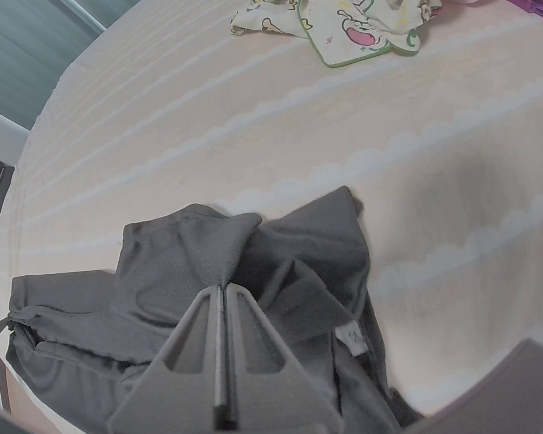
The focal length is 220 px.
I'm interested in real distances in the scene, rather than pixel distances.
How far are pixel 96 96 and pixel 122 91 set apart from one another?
0.144 metres

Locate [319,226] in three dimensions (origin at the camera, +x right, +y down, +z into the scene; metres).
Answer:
(0.028, 0.006, 0.131)

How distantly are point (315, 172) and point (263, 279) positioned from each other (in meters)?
0.082

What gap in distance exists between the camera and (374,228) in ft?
0.453

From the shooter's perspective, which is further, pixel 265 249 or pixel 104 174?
pixel 104 174

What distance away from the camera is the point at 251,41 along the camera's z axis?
214 millimetres

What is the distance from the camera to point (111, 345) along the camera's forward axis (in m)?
0.155

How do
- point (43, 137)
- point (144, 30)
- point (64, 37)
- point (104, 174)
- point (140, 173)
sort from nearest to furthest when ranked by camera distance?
1. point (140, 173)
2. point (104, 174)
3. point (144, 30)
4. point (43, 137)
5. point (64, 37)

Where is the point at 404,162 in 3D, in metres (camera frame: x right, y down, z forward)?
(0.091, -0.033, 0.140)

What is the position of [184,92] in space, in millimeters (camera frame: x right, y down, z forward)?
(-104, -154, 228)

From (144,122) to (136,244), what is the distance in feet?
0.575

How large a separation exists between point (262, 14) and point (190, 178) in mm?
202

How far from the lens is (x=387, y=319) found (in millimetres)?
125

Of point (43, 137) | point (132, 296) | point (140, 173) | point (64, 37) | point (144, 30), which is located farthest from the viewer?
point (64, 37)

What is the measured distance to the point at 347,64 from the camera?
0.167 metres

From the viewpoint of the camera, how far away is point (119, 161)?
238 millimetres

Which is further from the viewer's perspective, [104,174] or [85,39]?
[85,39]

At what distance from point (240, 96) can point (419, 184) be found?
0.564 feet

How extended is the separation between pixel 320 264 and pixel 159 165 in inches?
7.33

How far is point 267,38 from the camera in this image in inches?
8.12

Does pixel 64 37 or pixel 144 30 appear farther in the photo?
pixel 64 37

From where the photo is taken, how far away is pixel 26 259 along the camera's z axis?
28.8cm

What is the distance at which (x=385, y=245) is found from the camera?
0.134m
